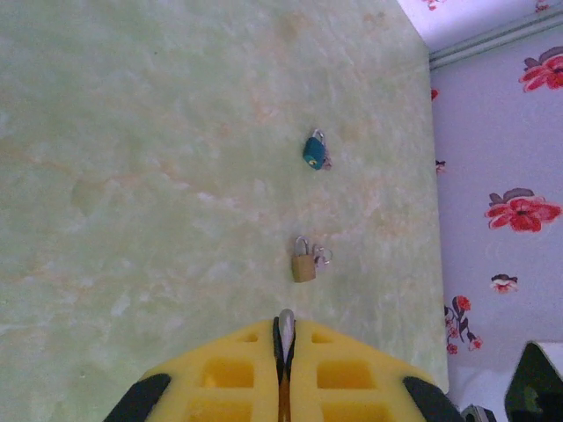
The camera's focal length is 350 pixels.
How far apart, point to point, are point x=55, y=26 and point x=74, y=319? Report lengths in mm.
160 mm
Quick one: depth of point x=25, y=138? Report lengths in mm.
173 mm
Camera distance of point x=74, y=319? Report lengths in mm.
181 mm
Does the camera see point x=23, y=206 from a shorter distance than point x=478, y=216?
yes
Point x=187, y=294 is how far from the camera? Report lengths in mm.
235 mm
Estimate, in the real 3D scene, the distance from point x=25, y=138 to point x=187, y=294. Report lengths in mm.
130 mm
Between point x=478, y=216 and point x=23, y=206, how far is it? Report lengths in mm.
745 mm
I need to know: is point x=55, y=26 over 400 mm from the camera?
no
